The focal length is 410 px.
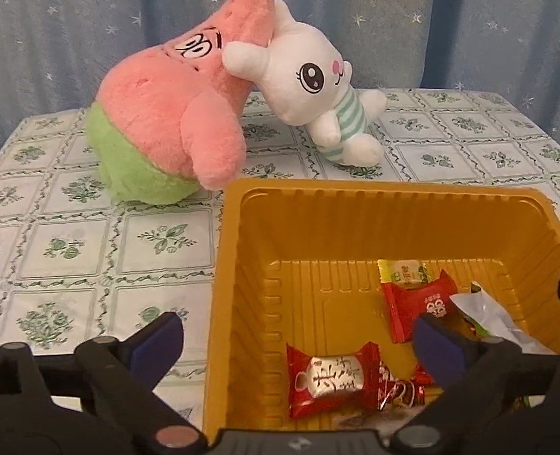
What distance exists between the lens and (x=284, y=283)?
0.321 m

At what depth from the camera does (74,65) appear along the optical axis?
26.64 inches

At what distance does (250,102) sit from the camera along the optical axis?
1.779 feet

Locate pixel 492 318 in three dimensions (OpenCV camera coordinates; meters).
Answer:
(0.146, 0.064, 0.255)

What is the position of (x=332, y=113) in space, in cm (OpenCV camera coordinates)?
(5.1, -11.2, 39.3)

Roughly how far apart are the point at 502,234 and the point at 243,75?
0.270 meters

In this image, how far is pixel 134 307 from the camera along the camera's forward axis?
30.3cm

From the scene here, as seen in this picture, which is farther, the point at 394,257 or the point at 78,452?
the point at 394,257

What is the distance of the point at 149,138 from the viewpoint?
0.321 meters

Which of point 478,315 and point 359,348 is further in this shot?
point 359,348

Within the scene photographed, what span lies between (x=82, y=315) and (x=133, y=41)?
1.829 feet

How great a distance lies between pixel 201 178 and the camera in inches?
12.33

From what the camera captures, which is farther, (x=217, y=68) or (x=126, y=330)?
(x=217, y=68)

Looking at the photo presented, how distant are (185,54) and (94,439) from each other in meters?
0.362

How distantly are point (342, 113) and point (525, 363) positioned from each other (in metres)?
0.352

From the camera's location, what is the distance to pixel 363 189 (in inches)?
11.93

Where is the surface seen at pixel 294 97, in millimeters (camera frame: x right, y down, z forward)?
(13, -117, 360)

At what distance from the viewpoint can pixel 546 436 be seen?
0.051 metres

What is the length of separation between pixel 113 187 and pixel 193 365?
0.601 feet

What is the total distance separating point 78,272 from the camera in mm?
325

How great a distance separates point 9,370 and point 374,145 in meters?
0.382

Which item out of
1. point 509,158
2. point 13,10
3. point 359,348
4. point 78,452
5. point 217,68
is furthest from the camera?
point 13,10

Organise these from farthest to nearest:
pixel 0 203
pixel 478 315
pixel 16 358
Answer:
1. pixel 0 203
2. pixel 478 315
3. pixel 16 358
